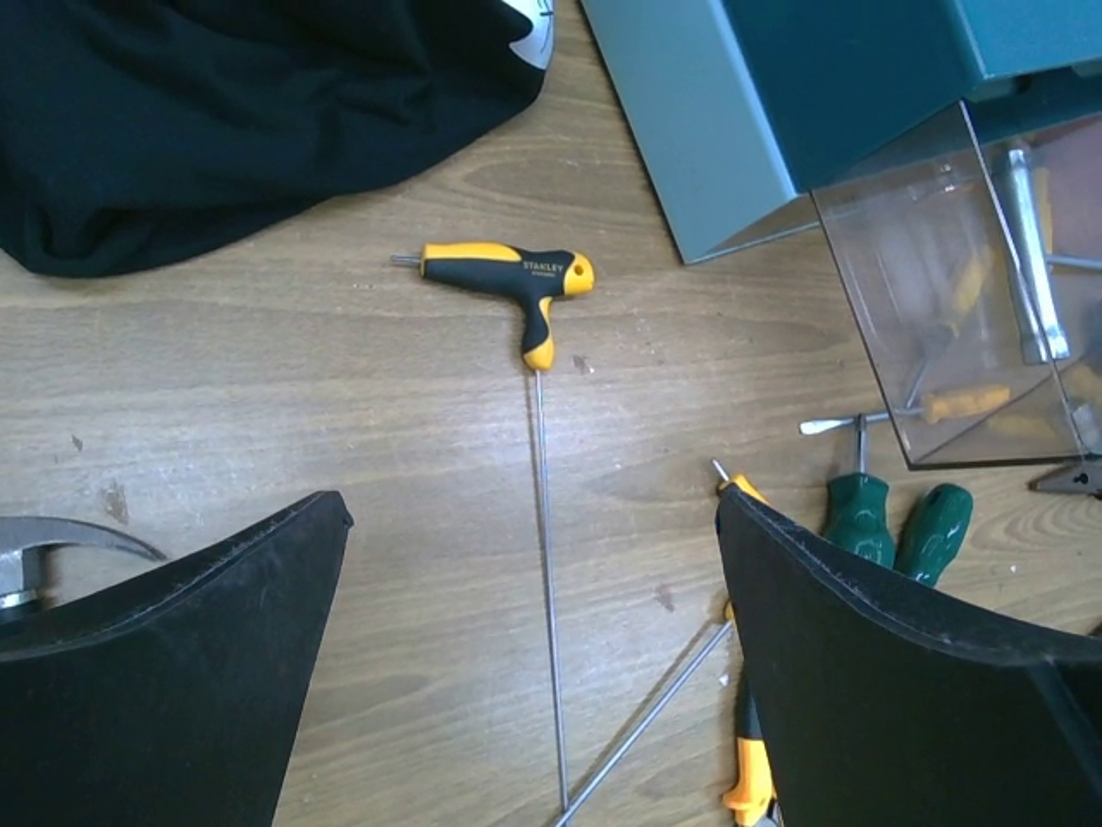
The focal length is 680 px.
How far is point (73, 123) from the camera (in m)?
0.207
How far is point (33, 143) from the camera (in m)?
0.200
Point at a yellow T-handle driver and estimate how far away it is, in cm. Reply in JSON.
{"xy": [512, 276], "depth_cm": 29.2}
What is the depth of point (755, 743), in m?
0.308
